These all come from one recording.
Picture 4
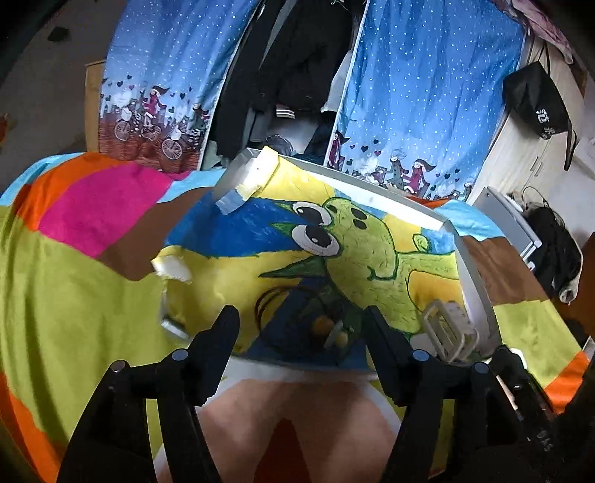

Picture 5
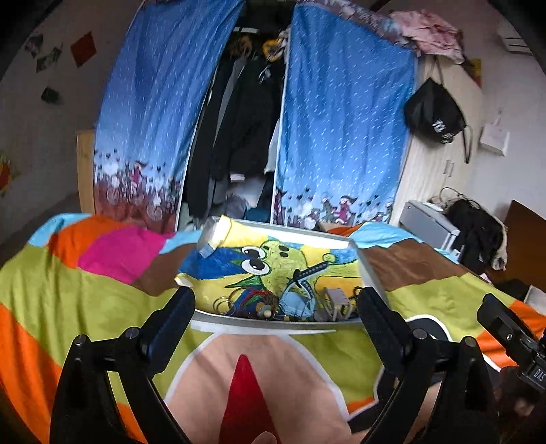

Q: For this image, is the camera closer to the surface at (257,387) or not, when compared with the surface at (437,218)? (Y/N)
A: Y
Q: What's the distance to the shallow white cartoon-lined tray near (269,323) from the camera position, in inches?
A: 10.5 inches
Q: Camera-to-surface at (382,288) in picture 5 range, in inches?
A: 14.3 inches
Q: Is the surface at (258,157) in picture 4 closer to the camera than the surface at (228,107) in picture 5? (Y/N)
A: Y
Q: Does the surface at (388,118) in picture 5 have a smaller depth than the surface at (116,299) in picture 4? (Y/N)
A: N
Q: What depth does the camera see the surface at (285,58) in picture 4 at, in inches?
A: 21.3 inches
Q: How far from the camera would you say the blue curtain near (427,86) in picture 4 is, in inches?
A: 21.5 inches
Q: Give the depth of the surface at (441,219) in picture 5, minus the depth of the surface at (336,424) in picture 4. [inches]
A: 25.5 inches
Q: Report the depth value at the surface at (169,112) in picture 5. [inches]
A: 29.2 inches
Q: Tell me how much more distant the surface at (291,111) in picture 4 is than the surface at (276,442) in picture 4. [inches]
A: 25.6 inches
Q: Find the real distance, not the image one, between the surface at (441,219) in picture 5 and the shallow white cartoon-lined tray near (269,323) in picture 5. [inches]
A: 39.3 inches
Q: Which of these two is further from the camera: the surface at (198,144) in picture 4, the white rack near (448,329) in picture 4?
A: the surface at (198,144) in picture 4
